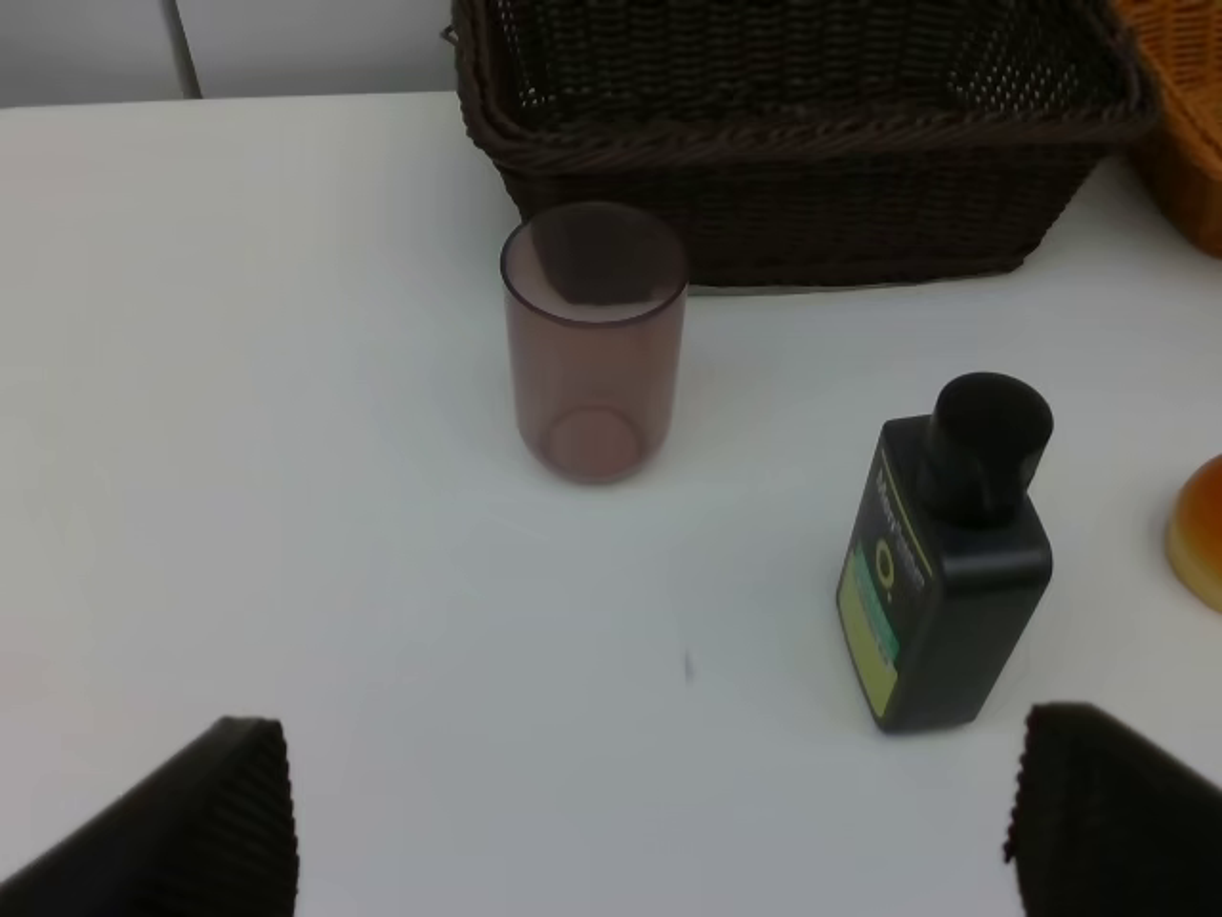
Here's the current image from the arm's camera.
[request] How long is the mauve cup, as best you can tell?
[reply] 11cm.
[request] How wide is the mauve cup from the gripper's point of view?
[reply] 6cm.
[request] Where along the depth axis is the mauve cup, counting from the camera?
[reply] 44cm.
[request] For the label and the dark basket at (x=816, y=142), whose distance to the camera is larger?
[reply] The dark basket.
